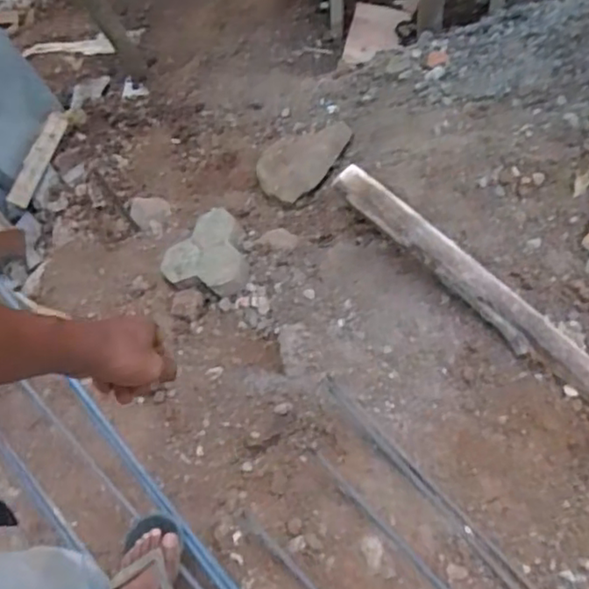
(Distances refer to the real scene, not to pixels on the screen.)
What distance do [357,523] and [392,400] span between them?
203 mm

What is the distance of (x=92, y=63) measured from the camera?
2286 millimetres

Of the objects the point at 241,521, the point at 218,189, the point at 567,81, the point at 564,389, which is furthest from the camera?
the point at 218,189

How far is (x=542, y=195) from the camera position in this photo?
1145 millimetres

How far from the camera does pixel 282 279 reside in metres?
1.371

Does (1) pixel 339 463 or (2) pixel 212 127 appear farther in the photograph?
(2) pixel 212 127

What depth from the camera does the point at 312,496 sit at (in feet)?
3.576

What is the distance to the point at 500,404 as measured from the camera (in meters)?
1.029

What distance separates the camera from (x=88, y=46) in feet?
7.698

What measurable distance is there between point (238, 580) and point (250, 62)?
143.9 centimetres

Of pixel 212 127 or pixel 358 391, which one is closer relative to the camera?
pixel 358 391

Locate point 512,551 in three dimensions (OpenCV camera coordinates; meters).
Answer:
(0.337, 0.398, 1.003)

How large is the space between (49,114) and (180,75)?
44.4 cm

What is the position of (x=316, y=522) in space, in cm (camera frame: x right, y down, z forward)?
(3.7, 37.4, 106.7)

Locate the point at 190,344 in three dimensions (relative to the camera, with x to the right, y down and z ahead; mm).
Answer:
(-225, 109, 1402)

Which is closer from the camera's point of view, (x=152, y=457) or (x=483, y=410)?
(x=483, y=410)

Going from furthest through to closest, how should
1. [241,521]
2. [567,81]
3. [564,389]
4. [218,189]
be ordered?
1. [218,189]
2. [567,81]
3. [241,521]
4. [564,389]

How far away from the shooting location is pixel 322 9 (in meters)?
2.005

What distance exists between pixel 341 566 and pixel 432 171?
2.376ft

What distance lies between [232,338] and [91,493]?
0.408 meters

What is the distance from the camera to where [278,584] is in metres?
1.056

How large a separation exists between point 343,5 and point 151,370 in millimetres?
1711

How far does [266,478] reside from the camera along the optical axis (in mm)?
1150
